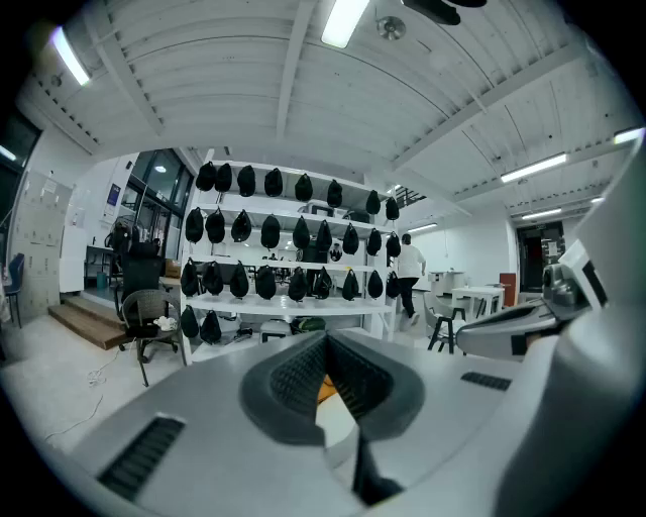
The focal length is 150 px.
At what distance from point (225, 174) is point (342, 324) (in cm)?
212.8

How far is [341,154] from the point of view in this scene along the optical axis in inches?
83.95

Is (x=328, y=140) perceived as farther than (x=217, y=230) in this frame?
Yes

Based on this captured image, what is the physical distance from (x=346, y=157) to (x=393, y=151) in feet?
2.55

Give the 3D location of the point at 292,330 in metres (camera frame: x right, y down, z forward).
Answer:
(-0.349, 0.822, 1.562)

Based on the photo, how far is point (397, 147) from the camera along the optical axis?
1.97 metres

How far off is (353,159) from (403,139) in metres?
0.82

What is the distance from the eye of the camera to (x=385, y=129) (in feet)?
5.48

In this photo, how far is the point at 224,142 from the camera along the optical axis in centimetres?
169.5

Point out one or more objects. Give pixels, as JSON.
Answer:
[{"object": "person", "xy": [410, 272]}]

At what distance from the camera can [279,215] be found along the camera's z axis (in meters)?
1.20

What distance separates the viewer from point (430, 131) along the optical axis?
1516mm

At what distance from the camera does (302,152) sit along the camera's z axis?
2019 mm

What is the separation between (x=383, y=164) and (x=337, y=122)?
1.09m

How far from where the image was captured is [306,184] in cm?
121.2

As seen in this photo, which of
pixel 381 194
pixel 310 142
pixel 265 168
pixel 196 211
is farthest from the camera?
pixel 310 142

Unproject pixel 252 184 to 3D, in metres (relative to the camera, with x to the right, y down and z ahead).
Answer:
(-0.577, -0.585, 1.108)

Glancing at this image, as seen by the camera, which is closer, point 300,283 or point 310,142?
point 300,283
